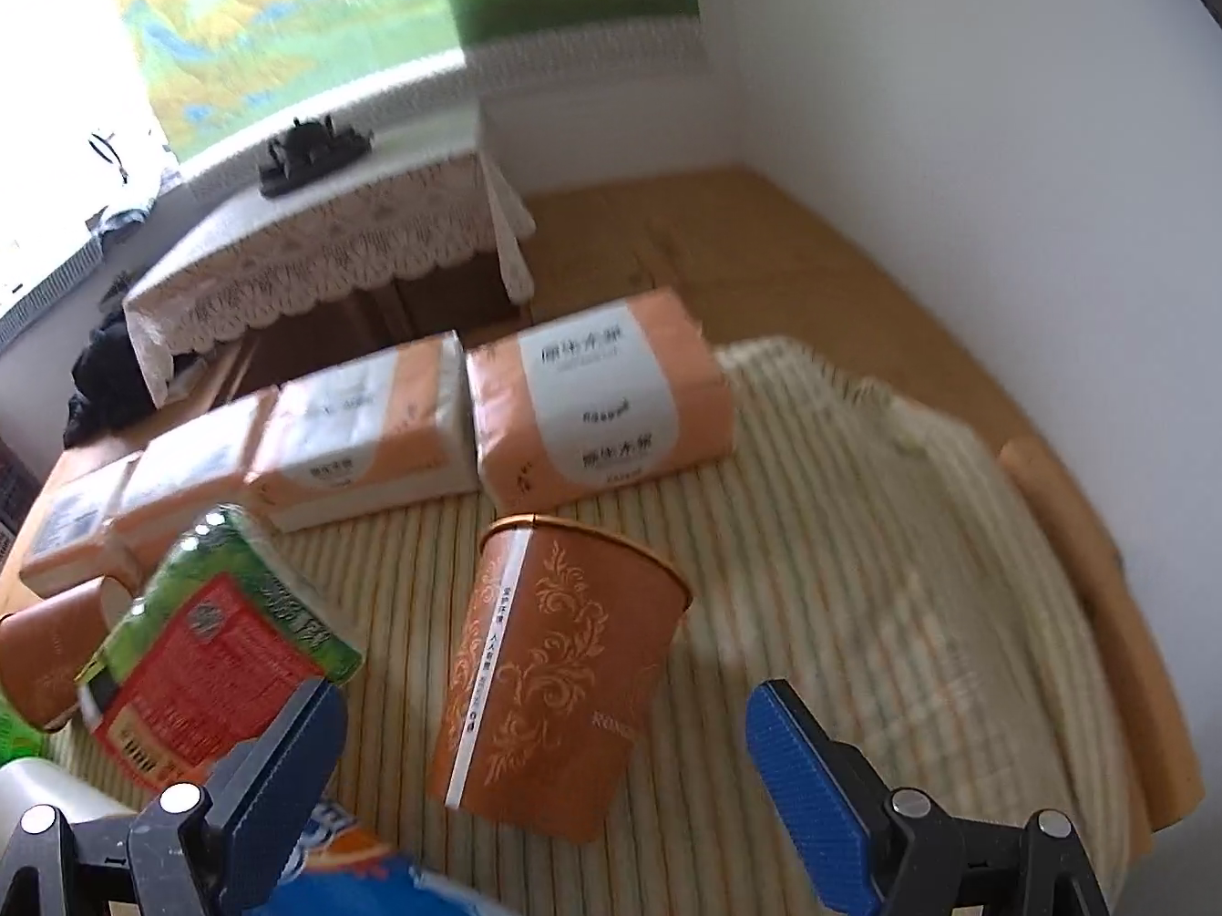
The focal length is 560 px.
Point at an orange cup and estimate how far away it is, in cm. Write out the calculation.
Pixel: (574, 614)
Endpoints: (459, 649), (650, 704)
Size in the image = √((650 - 459)² + (704 - 649)²) = 199 px
Physical size ≈ 5.8 cm
Depth = focal length × physical size / size in the image = 560 × 5.8 / 199 = 16.3 cm
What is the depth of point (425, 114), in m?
1.14
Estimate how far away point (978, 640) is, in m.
0.17
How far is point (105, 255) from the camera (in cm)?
122.2
